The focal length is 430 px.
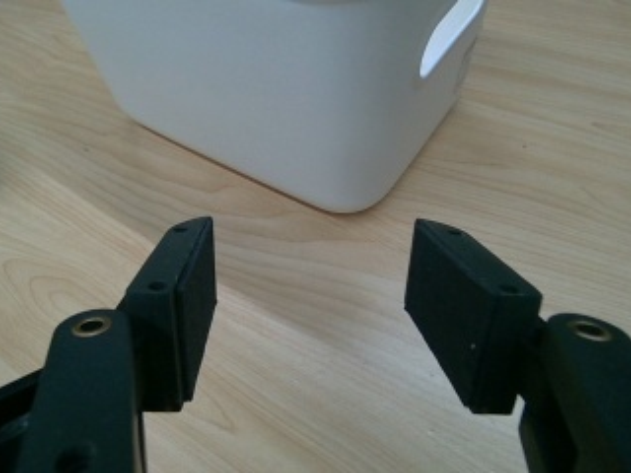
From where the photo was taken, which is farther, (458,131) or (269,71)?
(458,131)

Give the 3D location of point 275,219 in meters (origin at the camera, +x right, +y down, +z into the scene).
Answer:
(-0.028, -0.011, 0.285)

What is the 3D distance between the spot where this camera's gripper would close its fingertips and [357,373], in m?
0.131

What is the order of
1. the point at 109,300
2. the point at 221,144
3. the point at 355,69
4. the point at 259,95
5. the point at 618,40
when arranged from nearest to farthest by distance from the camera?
the point at 355,69, the point at 259,95, the point at 109,300, the point at 221,144, the point at 618,40

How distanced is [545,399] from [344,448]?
155 millimetres

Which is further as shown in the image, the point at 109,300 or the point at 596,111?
the point at 596,111

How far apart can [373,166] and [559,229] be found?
120 millimetres

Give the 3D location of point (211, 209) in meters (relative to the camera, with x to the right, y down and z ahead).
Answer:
(-0.073, -0.019, 0.293)

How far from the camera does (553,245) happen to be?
26.1 cm

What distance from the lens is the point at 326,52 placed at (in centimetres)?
18.2

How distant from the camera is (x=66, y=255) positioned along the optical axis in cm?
27.9

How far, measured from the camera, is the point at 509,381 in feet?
0.266

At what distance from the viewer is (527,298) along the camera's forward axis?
0.248 ft

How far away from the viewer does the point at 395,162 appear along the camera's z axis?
25.3cm

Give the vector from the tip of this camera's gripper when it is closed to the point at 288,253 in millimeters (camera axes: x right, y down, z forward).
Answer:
(-16, 2, 156)

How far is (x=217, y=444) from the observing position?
209 mm

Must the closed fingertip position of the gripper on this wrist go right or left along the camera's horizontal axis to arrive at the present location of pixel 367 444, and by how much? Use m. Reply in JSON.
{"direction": "right", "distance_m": 0.026}

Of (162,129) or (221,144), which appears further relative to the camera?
(162,129)

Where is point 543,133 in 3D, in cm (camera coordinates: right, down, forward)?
(15.8, -7.2, 31.3)

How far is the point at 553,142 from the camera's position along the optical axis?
0.307m

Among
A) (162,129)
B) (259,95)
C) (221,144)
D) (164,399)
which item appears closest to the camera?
(164,399)

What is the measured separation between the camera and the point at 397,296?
248 mm

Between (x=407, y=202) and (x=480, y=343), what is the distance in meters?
0.212

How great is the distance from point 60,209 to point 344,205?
0.695ft

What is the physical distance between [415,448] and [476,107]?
24.5 centimetres

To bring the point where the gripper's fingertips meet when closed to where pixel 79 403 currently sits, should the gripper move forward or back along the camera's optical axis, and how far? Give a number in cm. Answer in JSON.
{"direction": "back", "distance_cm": 6.1}

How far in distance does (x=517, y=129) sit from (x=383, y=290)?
6.42 inches
